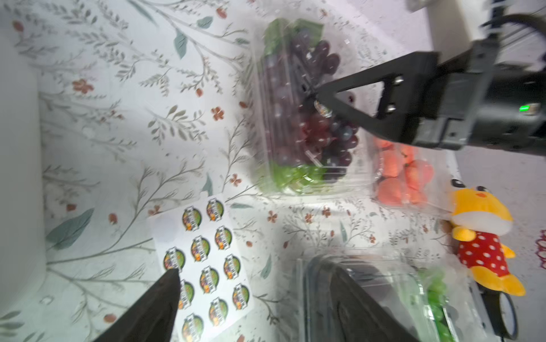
Relative to the camera, the sheet seen at (207, 260) sits at a depth of 18.8 cm.
Of the surface at (106, 219) and the sticker seen at (323, 108), the more distant from the viewpoint is the sticker seen at (323, 108).
From where the picture was taken, the surface at (333, 124) is about 20.7 cm away.
The distance from the camera to the surface at (414, 65) comes out to 14.7 cm.
In this image, the depth of the surface at (273, 293) is roughly 21.1 cm.
The surface at (147, 38) has a depth from the camera of 21.2 cm.
Straight-line distance, the sheet seen at (207, 260) to the sticker seen at (323, 108): 18.5 cm.
The image puts the surface at (374, 226) at a depth of 31.5 cm.
